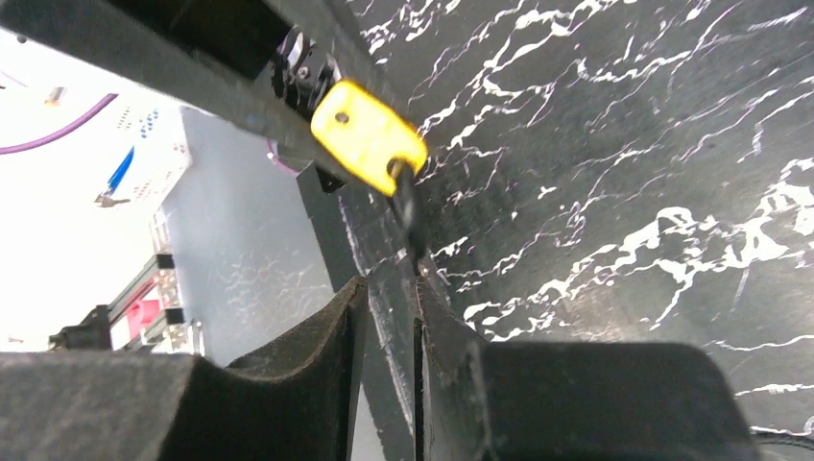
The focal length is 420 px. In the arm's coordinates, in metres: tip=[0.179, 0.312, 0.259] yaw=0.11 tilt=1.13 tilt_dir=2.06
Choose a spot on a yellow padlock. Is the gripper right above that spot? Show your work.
Yellow padlock: pixel (360, 130)
Going straight down, the gripper lands at: (574, 284)
Error right in the image ~ -0.009 m
Error up in the image ~ 0.057 m
Image right, in the arm's axes = (cos(yaw), sin(yaw)) = (cos(0.11), sin(0.11)) = (0.994, 0.110)
Image up, in the arm's axes = (-sin(yaw), cos(yaw)) = (-0.110, 0.994)
Move = error right * image right + error up * image up = -0.009 * (0.994, 0.110) + 0.057 * (-0.110, 0.994) = (-0.015, 0.056) m
New position = tip + move = (0.179, 0.312) + (-0.015, 0.056) = (0.164, 0.368) m
Length of the move = sqrt((-0.015)**2 + 0.056**2) = 0.058 m
Lined up (within 0.02 m)? 0.058 >= 0.02, so no
